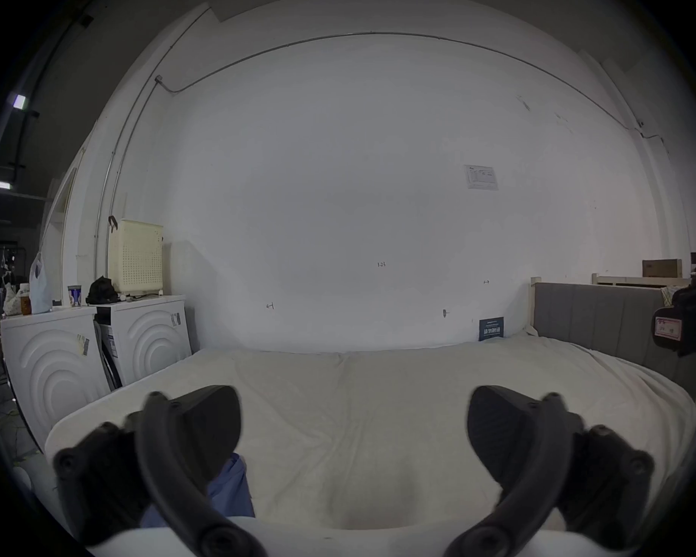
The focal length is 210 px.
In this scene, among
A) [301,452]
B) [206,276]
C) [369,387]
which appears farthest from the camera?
[206,276]

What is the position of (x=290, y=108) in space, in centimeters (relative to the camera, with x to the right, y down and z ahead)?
(-40.5, -119.2, 117.0)

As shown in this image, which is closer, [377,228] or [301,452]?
[301,452]

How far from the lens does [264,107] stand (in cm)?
118.9

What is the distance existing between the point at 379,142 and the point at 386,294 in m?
0.904

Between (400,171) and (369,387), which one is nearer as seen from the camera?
(369,387)

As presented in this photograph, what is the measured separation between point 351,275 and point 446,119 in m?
1.216

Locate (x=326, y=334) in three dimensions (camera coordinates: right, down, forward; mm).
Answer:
(-122, 308, 1157)

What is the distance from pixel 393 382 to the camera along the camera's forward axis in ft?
2.335

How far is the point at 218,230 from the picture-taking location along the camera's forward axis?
4.037 ft

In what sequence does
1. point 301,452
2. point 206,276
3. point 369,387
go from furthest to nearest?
point 206,276
point 369,387
point 301,452

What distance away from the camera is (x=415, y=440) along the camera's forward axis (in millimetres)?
396

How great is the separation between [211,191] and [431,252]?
1.484 m

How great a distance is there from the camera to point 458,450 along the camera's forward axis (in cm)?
33.1

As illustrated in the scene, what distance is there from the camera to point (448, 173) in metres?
1.088

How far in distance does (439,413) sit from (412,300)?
687 millimetres

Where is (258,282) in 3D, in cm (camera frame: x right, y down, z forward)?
(-53.1, 2.3, 120.1)

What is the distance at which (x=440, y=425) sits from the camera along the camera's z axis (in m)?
0.432

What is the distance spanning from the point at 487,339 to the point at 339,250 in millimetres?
1010

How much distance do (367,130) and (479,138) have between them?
0.755m

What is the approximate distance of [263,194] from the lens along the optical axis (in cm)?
119.5

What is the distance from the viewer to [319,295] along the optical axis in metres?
1.163
